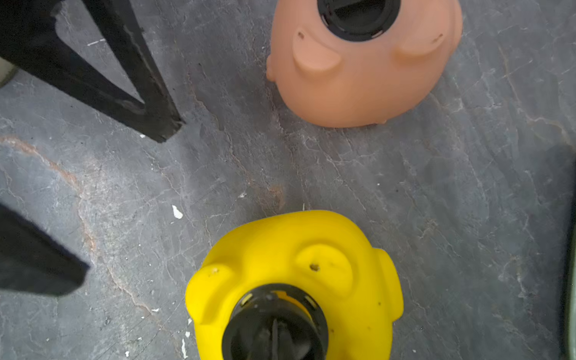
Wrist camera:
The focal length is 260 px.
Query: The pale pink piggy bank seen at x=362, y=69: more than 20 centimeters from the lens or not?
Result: no
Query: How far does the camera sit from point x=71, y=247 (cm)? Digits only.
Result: 18.1
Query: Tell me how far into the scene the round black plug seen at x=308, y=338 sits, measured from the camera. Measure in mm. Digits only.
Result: 92
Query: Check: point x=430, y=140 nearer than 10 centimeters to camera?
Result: no
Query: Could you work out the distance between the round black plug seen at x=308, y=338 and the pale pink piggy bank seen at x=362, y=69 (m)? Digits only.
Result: 0.126
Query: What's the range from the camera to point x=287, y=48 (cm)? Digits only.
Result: 15.0
